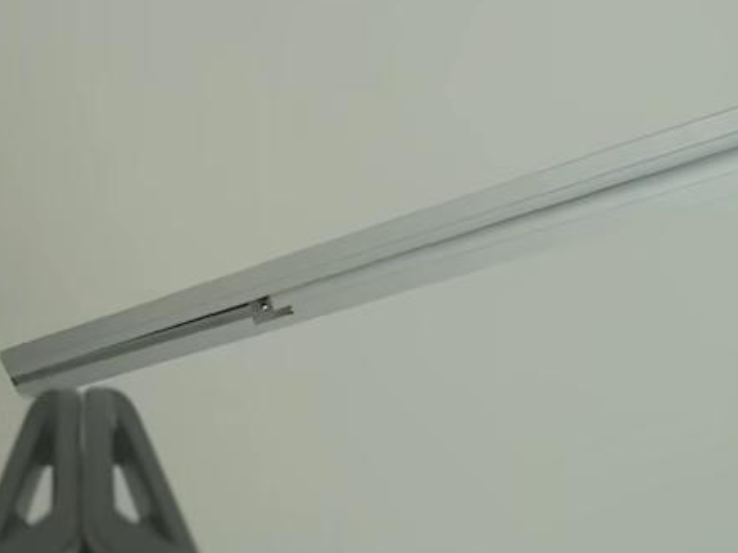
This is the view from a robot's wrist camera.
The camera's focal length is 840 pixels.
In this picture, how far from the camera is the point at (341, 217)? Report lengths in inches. 26.6 in
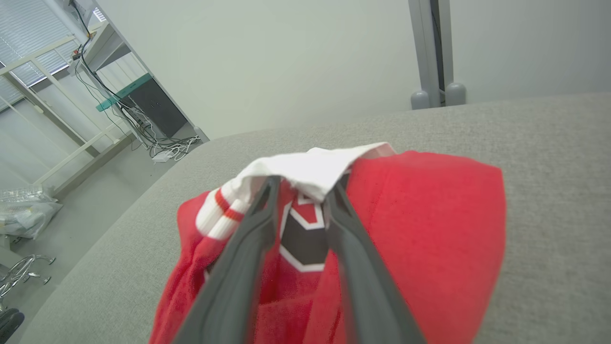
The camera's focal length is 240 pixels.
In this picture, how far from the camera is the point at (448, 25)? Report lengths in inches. 16.9 in
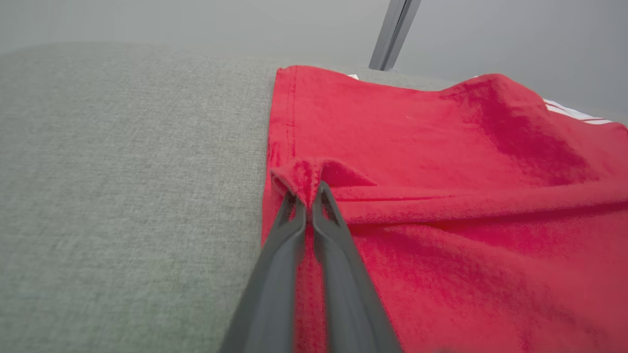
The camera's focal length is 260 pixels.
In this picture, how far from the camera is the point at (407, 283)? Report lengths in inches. 4.4 in
